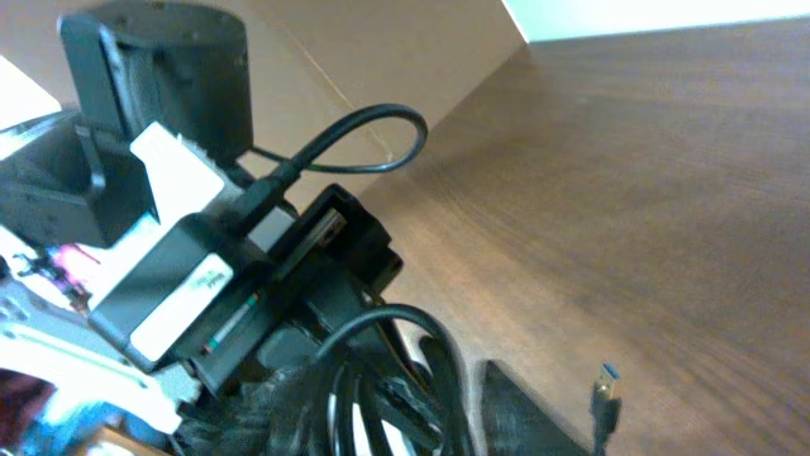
Could you tell me how far to the left or right the label located at (181, 308) is from the fingers?
[a] left by 0.06 m [b] right by 0.06 m
=> [a]
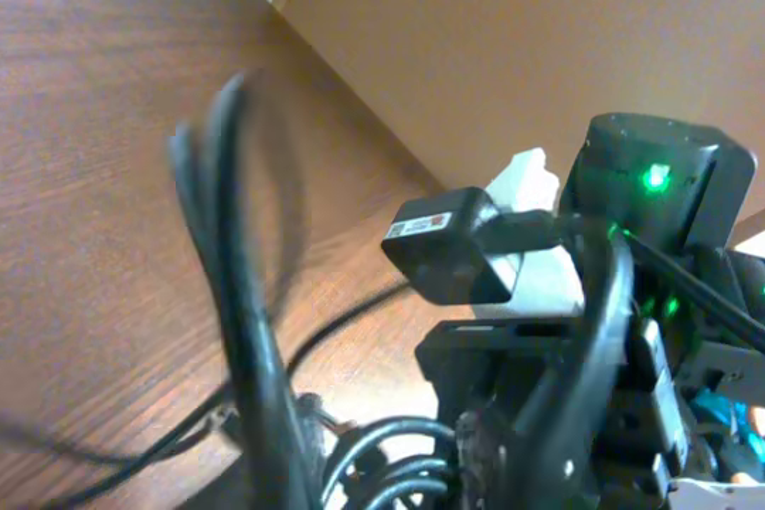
Could you tell me how far to the left or right the label located at (428, 224) is from the fingers?
=> Right by 0.01 m.
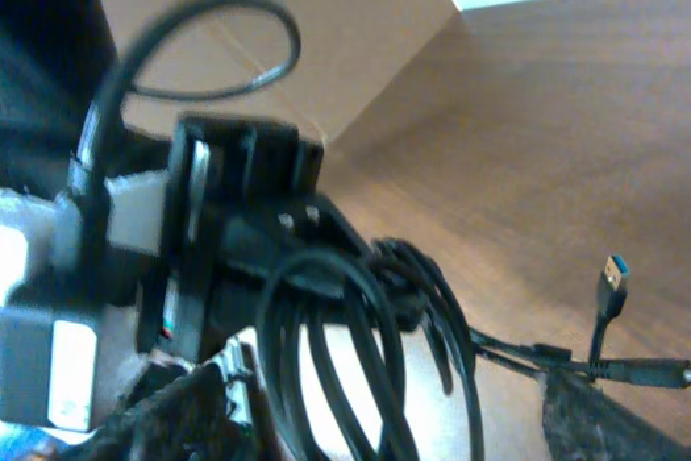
Could you tell me how far to the left or right the label located at (74, 337) is from the fingers?
[a] left by 0.08 m [b] right by 0.08 m
=> [a]
